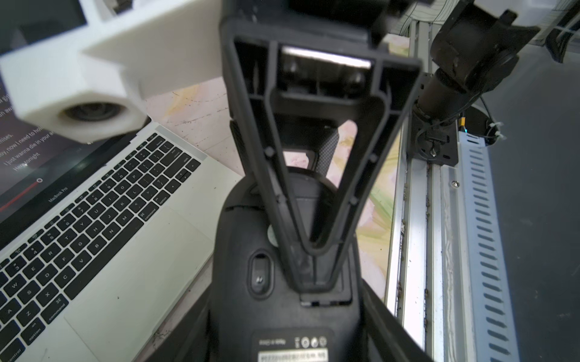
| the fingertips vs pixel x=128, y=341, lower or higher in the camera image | higher |
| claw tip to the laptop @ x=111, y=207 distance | 11.0 inches |
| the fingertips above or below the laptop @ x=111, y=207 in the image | below |
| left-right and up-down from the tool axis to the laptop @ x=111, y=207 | left: 8.8 inches; down: 2.5 inches |
